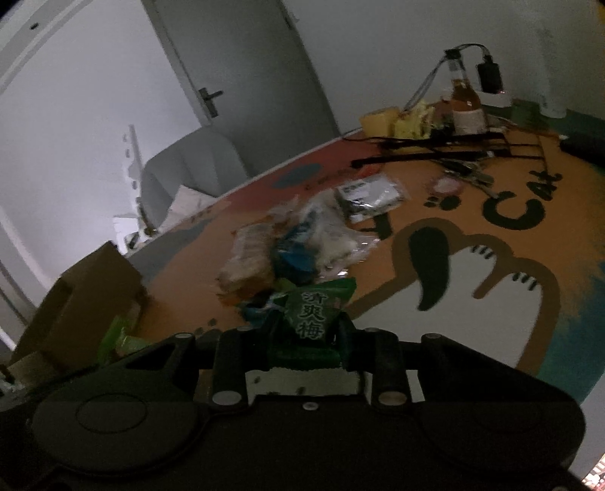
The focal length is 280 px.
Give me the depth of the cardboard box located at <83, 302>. 9.0 in
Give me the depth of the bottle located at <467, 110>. 12.7 in
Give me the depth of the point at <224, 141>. 39.8 in
